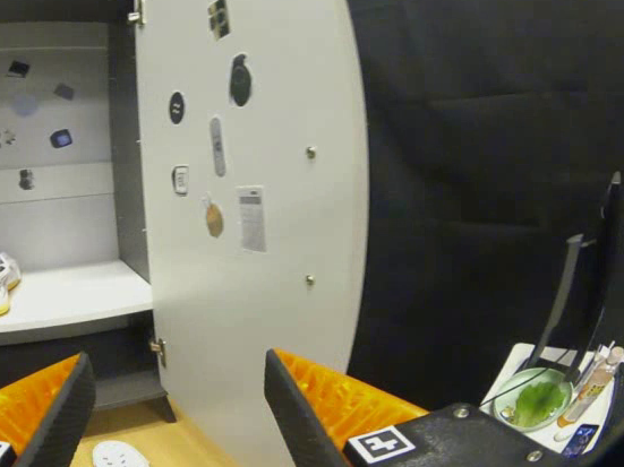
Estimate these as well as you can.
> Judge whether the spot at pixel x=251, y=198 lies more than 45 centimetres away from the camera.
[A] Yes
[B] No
[B]
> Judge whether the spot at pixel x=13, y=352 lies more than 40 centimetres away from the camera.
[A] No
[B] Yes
[B]
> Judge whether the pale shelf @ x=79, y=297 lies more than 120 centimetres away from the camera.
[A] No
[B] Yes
[A]
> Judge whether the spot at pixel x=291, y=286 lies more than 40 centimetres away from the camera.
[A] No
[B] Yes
[A]
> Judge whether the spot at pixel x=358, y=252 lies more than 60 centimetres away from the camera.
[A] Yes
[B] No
[B]
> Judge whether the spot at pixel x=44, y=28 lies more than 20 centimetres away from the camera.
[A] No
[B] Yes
[B]
